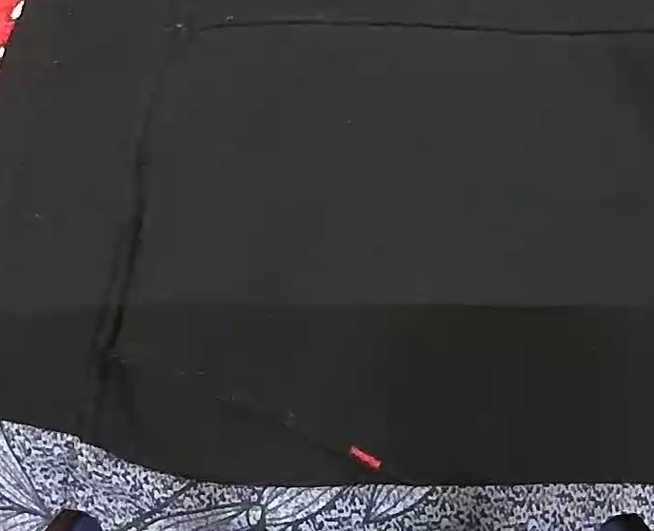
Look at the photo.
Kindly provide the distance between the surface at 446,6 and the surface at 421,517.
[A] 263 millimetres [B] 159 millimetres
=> B
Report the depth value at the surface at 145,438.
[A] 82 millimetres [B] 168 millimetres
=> B
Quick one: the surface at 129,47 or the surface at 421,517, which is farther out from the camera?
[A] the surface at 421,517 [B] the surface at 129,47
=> B
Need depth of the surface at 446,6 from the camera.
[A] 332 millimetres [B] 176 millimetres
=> B
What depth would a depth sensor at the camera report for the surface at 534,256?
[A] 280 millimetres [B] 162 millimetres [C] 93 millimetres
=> B
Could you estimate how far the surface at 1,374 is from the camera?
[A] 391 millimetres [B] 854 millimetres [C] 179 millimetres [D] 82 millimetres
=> C
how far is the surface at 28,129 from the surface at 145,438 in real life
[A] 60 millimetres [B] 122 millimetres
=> B
